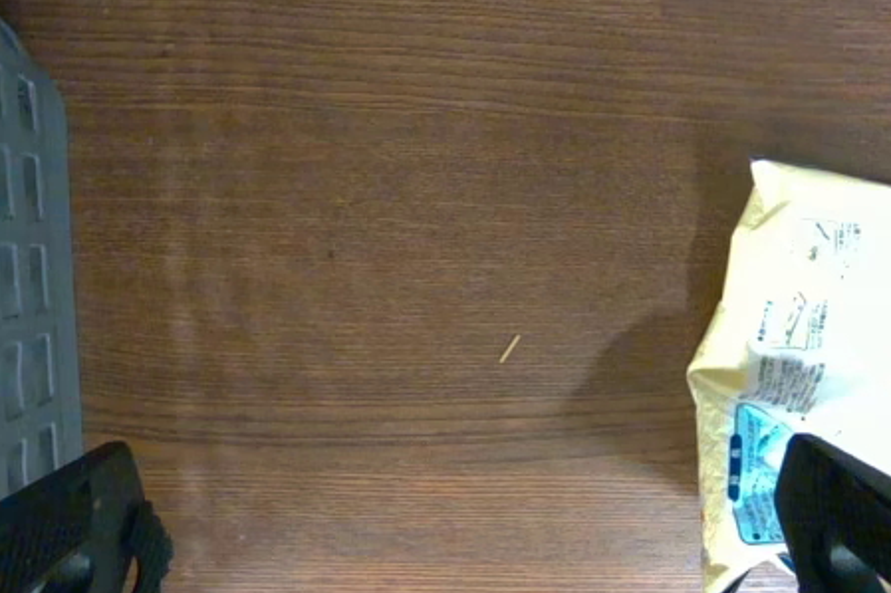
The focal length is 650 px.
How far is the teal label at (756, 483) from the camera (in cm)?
26.8
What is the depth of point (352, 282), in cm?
31.7
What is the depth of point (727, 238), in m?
0.322
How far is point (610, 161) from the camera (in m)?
0.321
